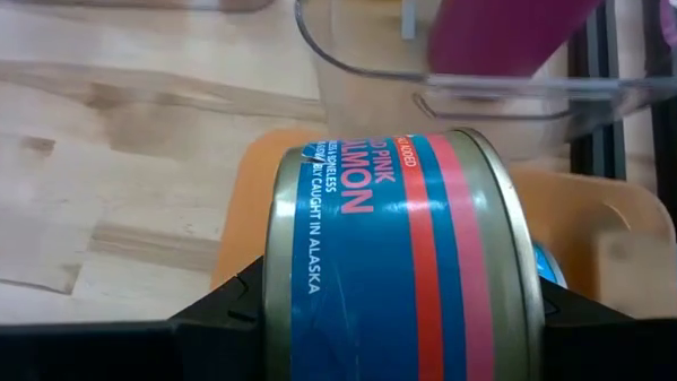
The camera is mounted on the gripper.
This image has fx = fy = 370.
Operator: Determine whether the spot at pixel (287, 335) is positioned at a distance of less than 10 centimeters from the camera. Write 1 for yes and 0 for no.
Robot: 1
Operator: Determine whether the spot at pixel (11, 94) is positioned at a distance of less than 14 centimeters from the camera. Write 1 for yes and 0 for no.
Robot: 0
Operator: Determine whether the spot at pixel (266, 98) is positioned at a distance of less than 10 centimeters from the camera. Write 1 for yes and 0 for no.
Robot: 0
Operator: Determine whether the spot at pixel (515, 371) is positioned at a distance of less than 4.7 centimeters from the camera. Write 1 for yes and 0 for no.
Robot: 0
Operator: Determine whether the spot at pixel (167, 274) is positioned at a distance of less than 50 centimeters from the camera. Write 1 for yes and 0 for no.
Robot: 1
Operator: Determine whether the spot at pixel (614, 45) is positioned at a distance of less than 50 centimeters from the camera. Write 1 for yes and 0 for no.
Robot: 1
